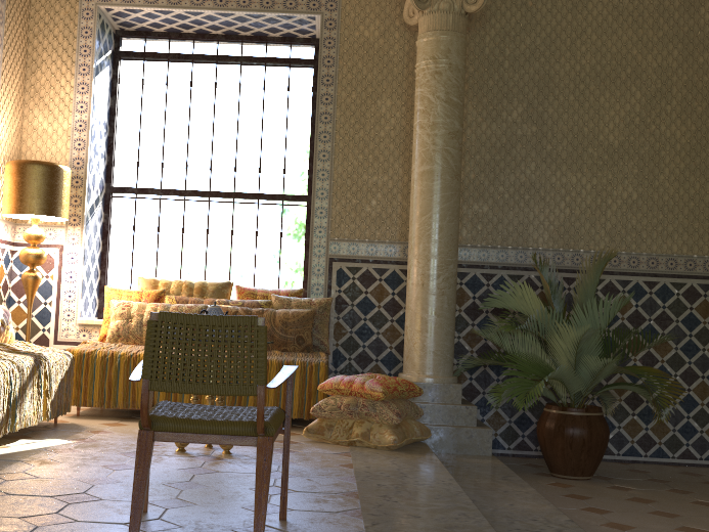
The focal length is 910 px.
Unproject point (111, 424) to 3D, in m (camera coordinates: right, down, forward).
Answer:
(-2.51, 1.63, 9.22)

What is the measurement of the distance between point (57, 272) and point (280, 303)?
2849 millimetres

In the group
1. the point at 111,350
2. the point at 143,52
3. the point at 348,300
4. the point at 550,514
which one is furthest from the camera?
the point at 143,52

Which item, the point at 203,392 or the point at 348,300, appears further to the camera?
the point at 348,300

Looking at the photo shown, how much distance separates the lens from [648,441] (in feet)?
36.6

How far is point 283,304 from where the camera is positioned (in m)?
10.6

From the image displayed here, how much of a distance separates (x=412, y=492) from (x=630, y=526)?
2179mm

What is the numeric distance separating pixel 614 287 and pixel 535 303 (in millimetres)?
1778

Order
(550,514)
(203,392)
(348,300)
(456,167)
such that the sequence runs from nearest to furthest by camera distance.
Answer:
(203,392) < (550,514) < (456,167) < (348,300)

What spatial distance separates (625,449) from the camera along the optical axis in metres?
11.1

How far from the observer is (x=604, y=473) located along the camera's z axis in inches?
404

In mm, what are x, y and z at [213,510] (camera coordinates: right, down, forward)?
(-867, 1498, 5516)

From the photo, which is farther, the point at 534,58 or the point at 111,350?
the point at 534,58

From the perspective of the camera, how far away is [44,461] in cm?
682

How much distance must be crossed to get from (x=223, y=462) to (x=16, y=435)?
2.17 metres

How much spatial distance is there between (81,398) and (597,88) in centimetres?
718

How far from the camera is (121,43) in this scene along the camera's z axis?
12.2 meters

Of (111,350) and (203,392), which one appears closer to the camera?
(203,392)

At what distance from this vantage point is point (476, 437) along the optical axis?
981cm

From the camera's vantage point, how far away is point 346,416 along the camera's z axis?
874 centimetres

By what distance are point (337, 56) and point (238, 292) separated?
3.17 m

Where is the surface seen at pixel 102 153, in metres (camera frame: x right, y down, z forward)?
(-3.33, -1.48, 11.83)

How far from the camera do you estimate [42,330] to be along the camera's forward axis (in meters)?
11.0
